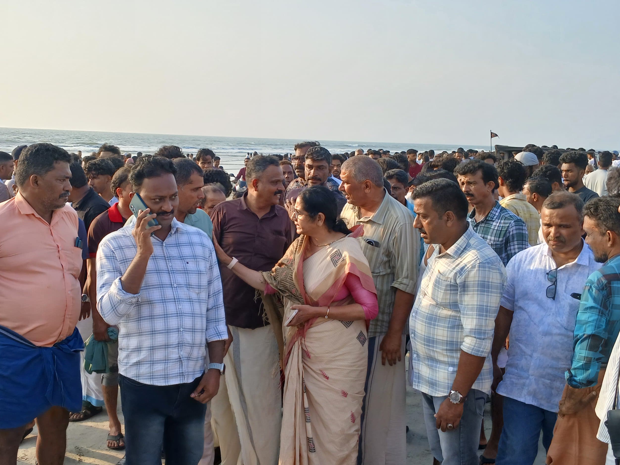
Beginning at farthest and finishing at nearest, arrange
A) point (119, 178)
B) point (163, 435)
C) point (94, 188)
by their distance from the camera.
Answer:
point (94, 188)
point (119, 178)
point (163, 435)

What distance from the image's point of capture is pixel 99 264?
2816 millimetres

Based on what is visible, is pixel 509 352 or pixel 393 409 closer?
pixel 509 352

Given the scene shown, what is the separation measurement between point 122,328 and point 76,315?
469 mm

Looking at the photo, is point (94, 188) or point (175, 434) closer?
point (175, 434)

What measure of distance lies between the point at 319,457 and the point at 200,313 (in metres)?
1.27

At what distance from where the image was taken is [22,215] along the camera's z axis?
9.56ft

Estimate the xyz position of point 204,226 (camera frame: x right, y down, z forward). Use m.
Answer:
(-0.76, -0.04, 4.01)

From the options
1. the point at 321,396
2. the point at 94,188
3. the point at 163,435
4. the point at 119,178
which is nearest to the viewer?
the point at 163,435

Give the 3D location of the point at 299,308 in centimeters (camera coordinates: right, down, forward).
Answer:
(-7, 45, 336)

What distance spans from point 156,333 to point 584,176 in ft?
27.1

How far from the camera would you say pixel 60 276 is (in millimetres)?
2982

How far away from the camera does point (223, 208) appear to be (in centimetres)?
404

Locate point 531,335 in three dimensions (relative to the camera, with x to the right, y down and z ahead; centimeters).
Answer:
(115, 54, 309)

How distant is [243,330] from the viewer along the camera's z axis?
12.6 ft

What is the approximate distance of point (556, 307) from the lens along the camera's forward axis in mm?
3045

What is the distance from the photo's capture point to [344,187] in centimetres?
397

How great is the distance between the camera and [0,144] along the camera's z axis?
56578mm

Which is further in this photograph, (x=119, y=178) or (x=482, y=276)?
(x=119, y=178)

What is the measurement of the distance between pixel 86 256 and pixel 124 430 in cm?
124

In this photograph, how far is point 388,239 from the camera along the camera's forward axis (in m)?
3.87

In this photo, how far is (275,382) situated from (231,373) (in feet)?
1.00

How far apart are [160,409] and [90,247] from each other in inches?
67.4
